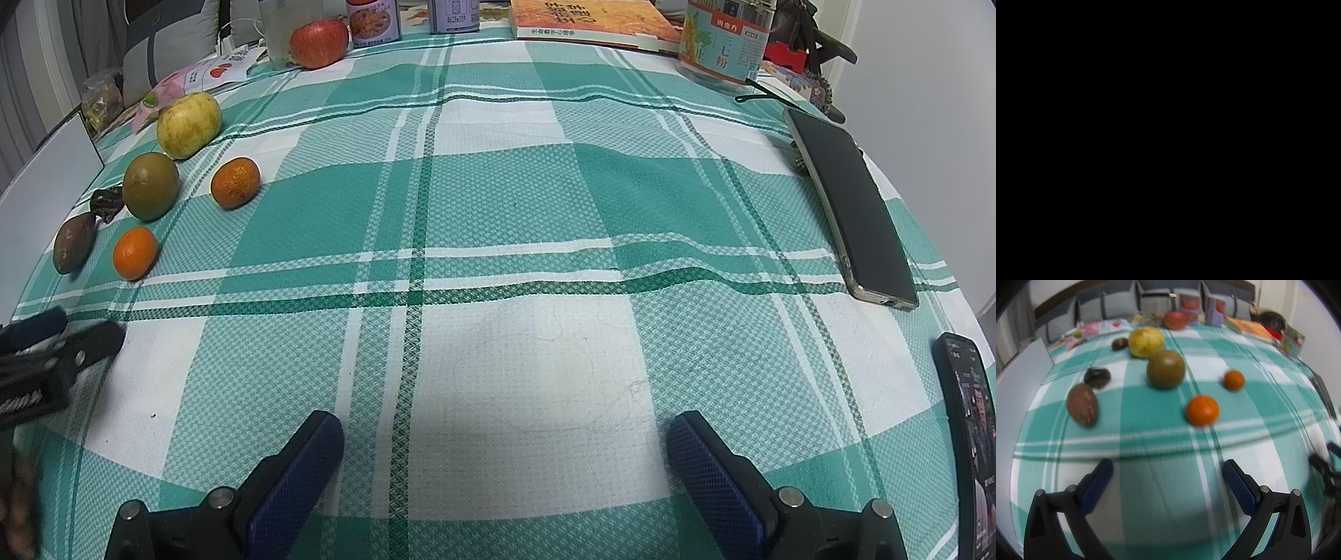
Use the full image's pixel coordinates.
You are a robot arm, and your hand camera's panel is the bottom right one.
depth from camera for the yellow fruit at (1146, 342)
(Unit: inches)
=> 6.9 inches
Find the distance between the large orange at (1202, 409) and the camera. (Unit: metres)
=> 0.118 metres
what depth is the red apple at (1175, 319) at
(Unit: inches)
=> 10.7 inches
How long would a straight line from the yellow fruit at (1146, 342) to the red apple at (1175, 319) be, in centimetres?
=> 18.2 centimetres
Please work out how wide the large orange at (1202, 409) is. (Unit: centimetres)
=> 3.3 centimetres
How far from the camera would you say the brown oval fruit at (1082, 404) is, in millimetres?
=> 112 millimetres
